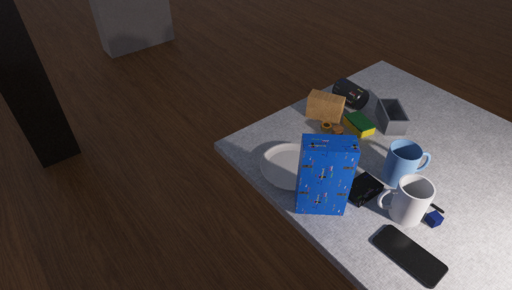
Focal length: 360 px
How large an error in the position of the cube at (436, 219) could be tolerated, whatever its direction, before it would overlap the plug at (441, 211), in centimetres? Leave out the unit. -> 2.6
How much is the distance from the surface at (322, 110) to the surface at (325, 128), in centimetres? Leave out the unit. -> 6.4
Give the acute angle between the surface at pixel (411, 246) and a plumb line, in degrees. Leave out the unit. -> 90
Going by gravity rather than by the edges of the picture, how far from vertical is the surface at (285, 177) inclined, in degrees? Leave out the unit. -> 90
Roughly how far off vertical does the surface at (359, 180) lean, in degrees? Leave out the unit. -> 90
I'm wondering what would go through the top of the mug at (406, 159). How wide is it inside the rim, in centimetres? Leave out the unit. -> 7.8
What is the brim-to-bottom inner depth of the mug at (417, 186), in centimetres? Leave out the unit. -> 10.3
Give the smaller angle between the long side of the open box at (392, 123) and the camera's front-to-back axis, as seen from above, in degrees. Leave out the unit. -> 1
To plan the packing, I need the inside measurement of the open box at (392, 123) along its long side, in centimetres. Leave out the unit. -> 10.9
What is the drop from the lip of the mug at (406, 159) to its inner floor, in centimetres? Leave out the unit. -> 10.3
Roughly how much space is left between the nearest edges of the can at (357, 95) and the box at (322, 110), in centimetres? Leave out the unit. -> 4.5
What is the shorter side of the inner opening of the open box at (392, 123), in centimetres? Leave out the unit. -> 5.3
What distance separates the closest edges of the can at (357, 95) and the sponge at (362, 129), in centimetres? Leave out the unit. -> 2.6
